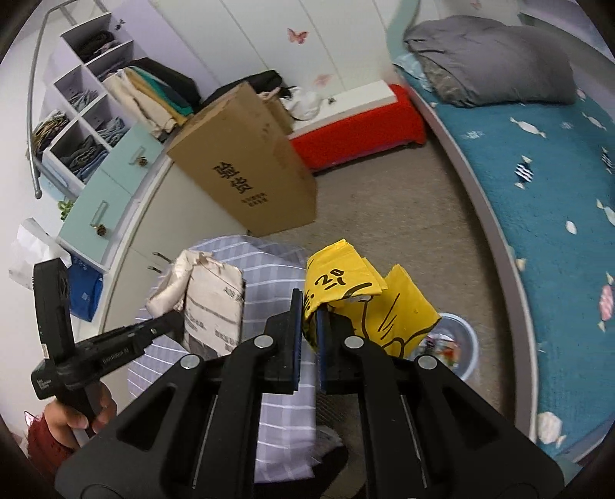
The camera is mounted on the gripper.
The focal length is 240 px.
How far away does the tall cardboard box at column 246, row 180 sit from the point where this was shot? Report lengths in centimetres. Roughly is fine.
around 115 cm
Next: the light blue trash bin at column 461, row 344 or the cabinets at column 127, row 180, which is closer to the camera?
the light blue trash bin
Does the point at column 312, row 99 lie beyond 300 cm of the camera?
no
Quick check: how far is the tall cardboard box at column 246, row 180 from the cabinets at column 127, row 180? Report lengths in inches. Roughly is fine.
around 24 in
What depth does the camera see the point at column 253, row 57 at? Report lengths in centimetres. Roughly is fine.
around 116 cm
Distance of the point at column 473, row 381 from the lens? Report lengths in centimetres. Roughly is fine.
around 60 cm
